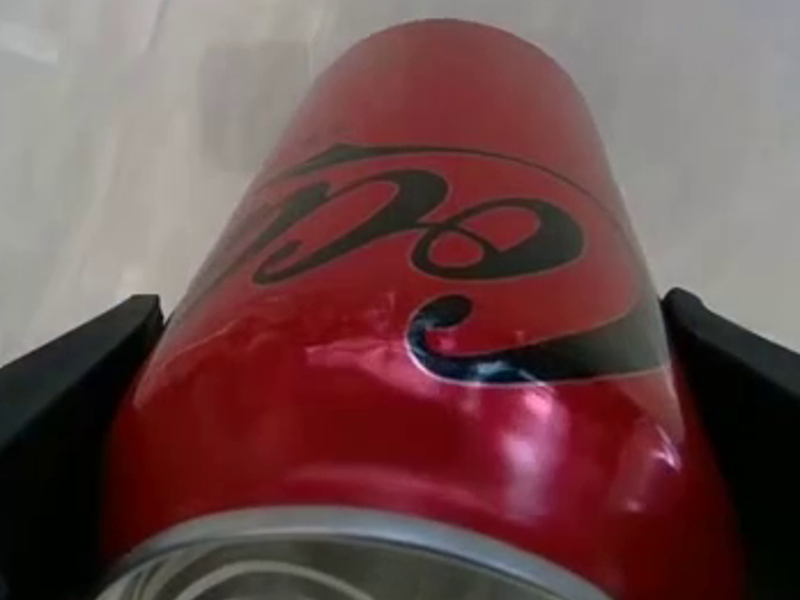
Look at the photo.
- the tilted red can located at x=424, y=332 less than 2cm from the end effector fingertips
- no
